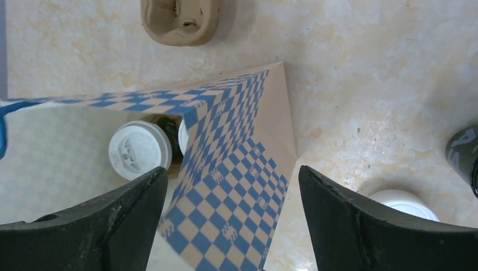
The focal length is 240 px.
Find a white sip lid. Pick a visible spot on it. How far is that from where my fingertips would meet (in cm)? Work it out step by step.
Where the fingertips would meet: pixel (232, 170), depth ≈ 14.9 cm
White sip lid: pixel (140, 151), depth ≈ 33.5 cm
Forward = object depth - fingertip depth = 33.5 - 14.9 = 18.6 cm
Right of the fingertips ≈ -13.3 cm
Down from the fingertips ≈ -0.1 cm
Total distance = √(forward² + right² + down²) = √(18.6² + (-13.3)² + (-0.1)²) = 22.9 cm
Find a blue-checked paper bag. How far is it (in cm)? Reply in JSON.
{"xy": [218, 223], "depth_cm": 16.5}
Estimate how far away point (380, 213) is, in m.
0.08
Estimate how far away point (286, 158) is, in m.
0.32
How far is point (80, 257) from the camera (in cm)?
6.6
